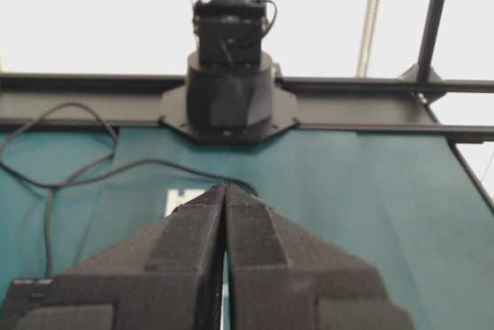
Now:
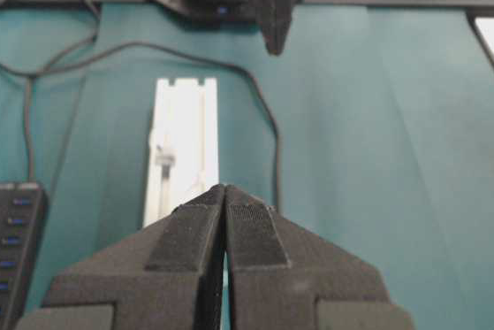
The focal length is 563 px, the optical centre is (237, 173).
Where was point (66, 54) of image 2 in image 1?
[86, 169]
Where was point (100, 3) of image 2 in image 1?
[118, 128]
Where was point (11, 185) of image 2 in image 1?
[31, 281]
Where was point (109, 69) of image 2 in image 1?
[124, 182]
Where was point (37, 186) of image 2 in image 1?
[55, 281]
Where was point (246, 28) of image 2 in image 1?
[248, 149]
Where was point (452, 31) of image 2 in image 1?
[434, 153]
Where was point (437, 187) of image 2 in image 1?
[427, 287]
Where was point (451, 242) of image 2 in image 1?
out of view
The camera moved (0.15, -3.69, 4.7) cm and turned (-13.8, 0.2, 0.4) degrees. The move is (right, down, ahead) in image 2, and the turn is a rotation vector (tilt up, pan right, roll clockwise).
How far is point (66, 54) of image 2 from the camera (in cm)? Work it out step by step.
Same point in image 1: (86, 169)
Lens distortion: small
Without the rotation = (86, 169) rotated by (13.8, -0.2, -0.4) degrees = (79, 32)
Parallax in y = 32 - 54 = -22 px
Pixels from centre = 32 - 173 = -141 px
Depth = (focal length * move down - pixels from centre * move ahead) / parallax = (563 * (-3.69) - (-141) * 4.7) / (-22) = (-2077.47 - (-662.7)) / (-22) = -1414.77 / (-22) = 64.3 cm
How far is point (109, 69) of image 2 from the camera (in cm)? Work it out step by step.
Same point in image 1: (124, 182)
Lens distortion: small
Without the rotation = (124, 182) rotated by (13.8, -0.2, -0.4) degrees = (119, 45)
Parallax in y = 45 - 69 = -24 px
Pixels from centre = 45 - 173 = -128 px
Depth = (focal length * move down - pixels from centre * move ahead) / parallax = (563 * (-3.69) - (-128) * 4.7) / (-24) = (-2077.47 - (-601.6)) / (-24) = -1475.87 / (-24) = 61.5 cm
